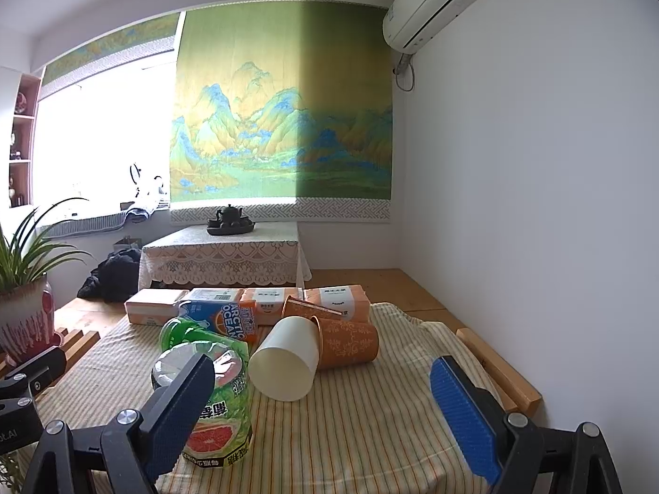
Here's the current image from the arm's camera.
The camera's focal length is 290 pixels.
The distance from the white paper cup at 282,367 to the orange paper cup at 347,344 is 96 mm.
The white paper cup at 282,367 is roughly 67 mm across.
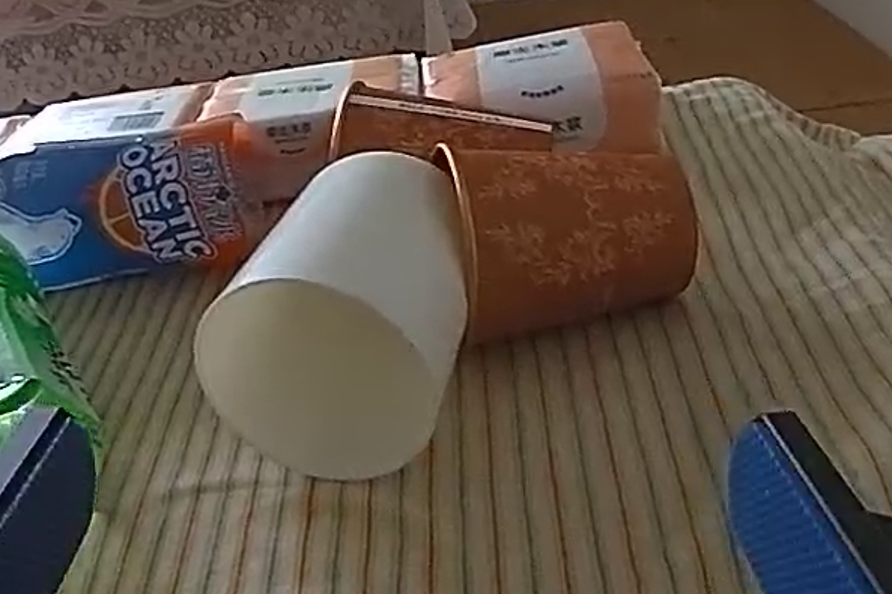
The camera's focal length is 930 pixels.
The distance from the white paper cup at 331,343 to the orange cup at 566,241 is 90 mm.
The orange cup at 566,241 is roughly 57 mm across.
